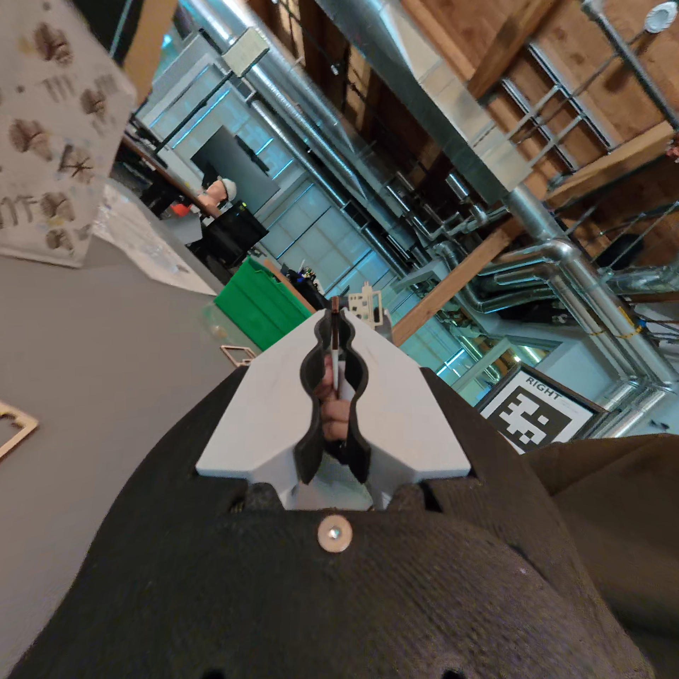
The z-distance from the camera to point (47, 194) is 0.21 m.
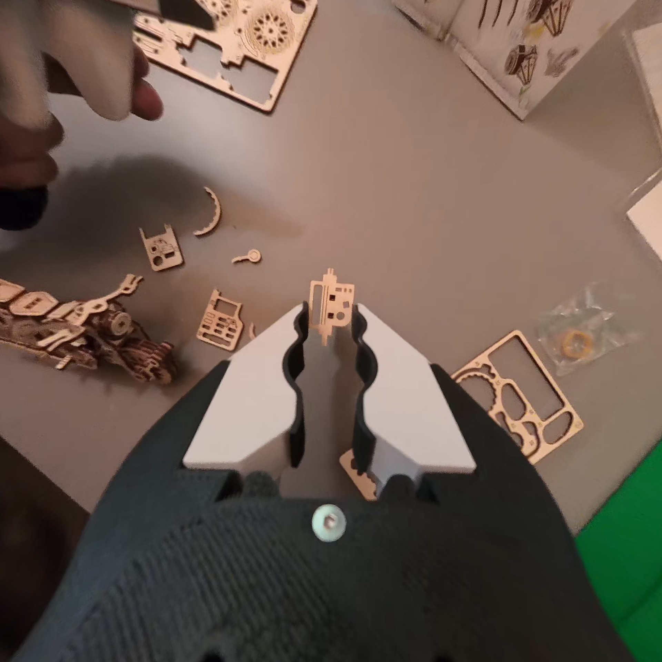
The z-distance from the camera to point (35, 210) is 0.17 m.
